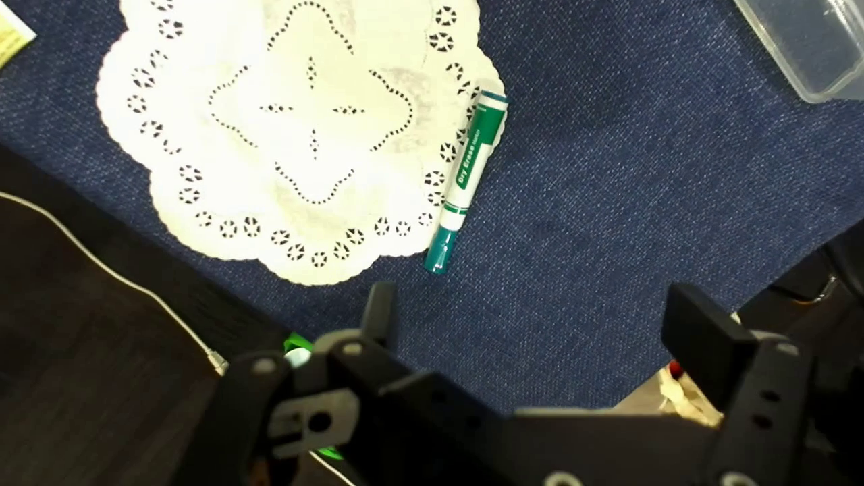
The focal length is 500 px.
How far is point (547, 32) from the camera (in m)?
0.323
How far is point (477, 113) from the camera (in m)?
0.325
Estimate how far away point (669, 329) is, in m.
0.158
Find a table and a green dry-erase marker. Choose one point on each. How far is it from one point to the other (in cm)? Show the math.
Table: at (607, 176), depth ≈ 36.3 cm
Green dry-erase marker: at (468, 182), depth ≈ 33.5 cm
Offset in the image plane ≈ 10.4 cm
Depth offset = 36.3 − 33.5 = 2.8 cm
Total distance = √(offset in the image plane² + depth offset²) = √(10.4² + 2.8²) = 10.8 cm
